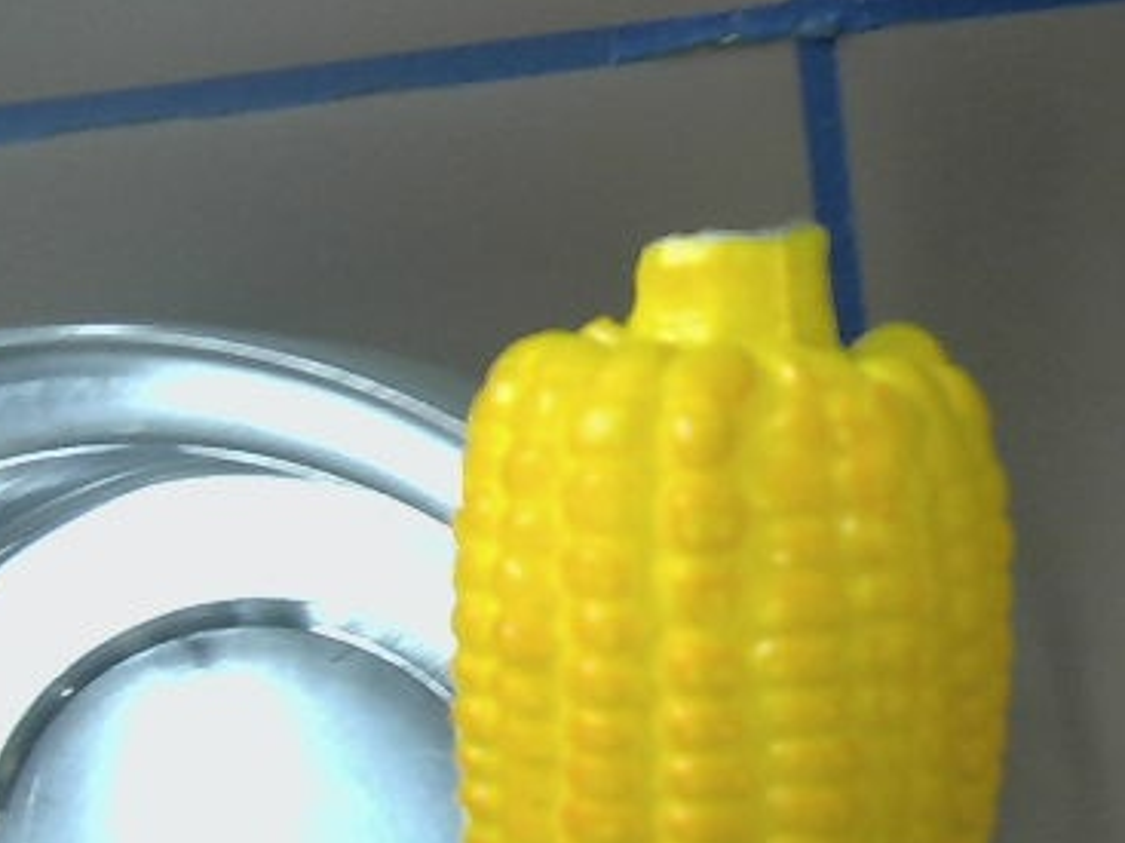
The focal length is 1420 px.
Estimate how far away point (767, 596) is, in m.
0.118
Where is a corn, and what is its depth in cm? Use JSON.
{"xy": [734, 531], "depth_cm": 11.8}
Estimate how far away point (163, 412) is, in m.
0.221
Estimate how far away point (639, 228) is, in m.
0.340
